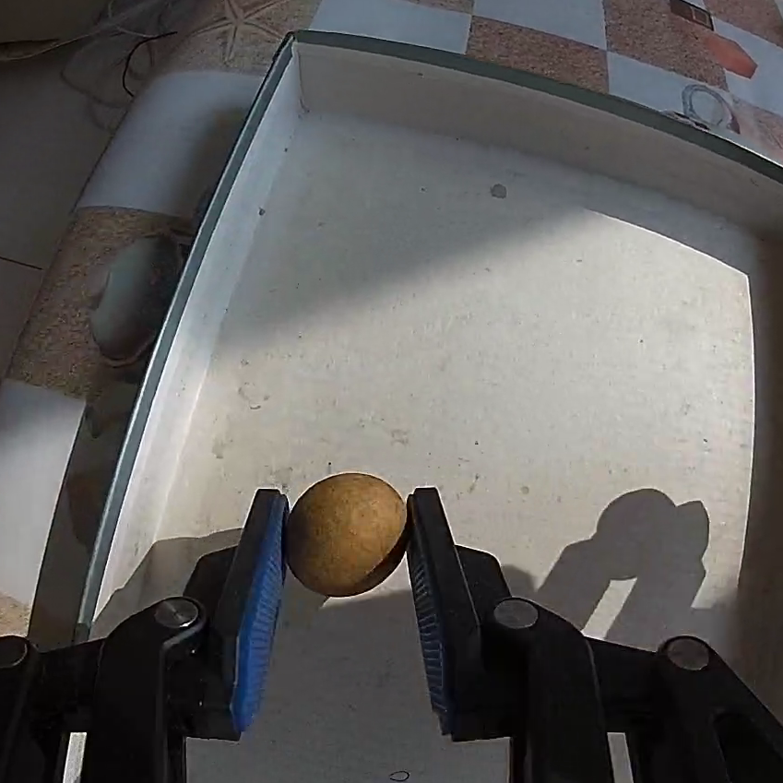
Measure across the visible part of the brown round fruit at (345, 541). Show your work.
True span: about 2.5 cm
Edge pixels: (345, 473), (345, 596)
Apparent span = 596 - 473 = 123 px
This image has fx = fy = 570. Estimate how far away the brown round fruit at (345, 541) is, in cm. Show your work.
Distance = focal length * true span / apparent span = 570 * 2.5 / 123 = 11.6 cm
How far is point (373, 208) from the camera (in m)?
0.177
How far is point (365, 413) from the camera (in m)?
0.157
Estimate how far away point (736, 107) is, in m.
0.195
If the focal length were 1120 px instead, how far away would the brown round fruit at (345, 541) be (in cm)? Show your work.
Distance = focal length * true span / apparent span = 1120 * 2.5 / 123 = 22.8 cm
